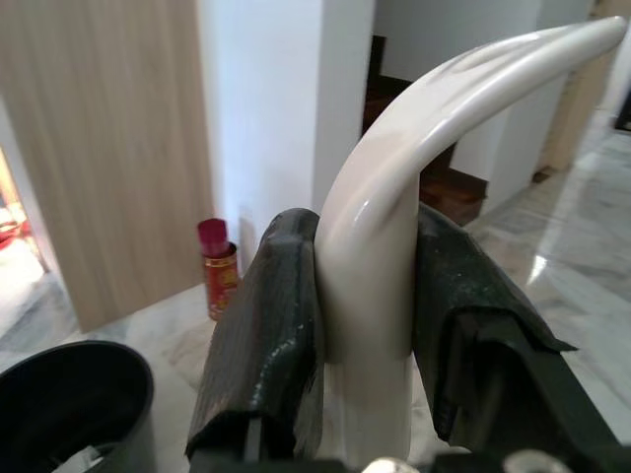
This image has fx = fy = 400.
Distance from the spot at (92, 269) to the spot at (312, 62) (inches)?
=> 31.6
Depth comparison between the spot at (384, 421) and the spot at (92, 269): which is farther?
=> spot at (92, 269)
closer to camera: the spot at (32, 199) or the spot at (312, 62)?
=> spot at (312, 62)
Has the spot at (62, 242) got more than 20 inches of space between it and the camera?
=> yes
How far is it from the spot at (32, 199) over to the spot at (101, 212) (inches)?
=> 5.9
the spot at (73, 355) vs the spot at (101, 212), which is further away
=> spot at (101, 212)
